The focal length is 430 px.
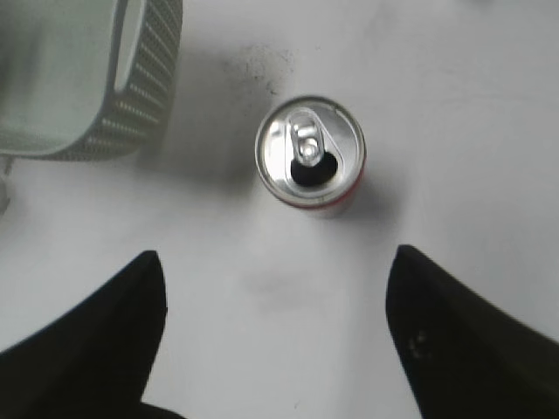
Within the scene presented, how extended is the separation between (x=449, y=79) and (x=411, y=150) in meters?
0.063

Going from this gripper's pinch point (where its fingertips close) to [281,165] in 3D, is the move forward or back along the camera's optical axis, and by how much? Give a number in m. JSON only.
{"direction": "forward", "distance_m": 0.079}

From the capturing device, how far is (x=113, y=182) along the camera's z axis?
37.3 centimetres

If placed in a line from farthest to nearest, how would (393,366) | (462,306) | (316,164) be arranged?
(393,366)
(316,164)
(462,306)

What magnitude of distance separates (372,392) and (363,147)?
213mm

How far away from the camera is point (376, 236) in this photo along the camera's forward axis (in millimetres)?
334

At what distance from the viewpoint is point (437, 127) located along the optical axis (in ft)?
1.101

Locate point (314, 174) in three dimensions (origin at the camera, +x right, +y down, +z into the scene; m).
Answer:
(0.016, -0.009, 0.200)

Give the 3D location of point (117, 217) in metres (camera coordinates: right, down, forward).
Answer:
(-0.140, 0.021, 0.369)

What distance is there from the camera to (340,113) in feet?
0.649

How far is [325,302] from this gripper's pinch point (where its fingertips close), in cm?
22.5

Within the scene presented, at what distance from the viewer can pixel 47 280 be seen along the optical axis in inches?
14.70

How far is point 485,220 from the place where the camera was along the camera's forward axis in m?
0.323

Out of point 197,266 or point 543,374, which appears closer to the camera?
point 543,374

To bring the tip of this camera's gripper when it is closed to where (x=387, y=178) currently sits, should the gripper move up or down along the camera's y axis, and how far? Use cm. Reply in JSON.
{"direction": "up", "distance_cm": 3.7}

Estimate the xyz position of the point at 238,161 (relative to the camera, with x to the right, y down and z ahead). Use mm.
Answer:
(-36, -27, 357)

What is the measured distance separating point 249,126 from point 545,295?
0.258 meters

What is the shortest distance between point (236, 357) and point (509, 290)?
0.213 metres

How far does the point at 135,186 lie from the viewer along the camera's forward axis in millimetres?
369

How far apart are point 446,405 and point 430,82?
0.971ft

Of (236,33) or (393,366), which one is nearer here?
(393,366)

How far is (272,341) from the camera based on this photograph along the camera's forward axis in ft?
1.108

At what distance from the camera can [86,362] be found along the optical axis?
0.074 meters

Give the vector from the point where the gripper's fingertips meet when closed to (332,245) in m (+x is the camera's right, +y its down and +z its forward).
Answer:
(0.041, 0.016, 0.217)

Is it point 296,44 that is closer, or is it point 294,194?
point 294,194

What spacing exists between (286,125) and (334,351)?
0.670ft

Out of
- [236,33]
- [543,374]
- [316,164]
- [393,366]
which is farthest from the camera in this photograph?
[236,33]
